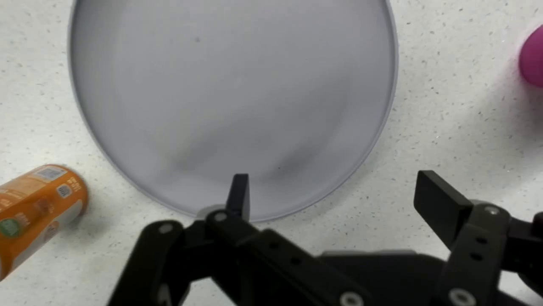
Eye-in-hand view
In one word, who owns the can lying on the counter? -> Unknown
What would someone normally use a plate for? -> Serving or holding food
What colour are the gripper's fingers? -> The gripper's fingers are black.
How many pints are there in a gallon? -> Eight pints
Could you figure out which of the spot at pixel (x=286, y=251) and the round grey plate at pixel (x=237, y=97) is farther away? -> the round grey plate at pixel (x=237, y=97)
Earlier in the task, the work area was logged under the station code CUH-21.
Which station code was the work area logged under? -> CUH-21
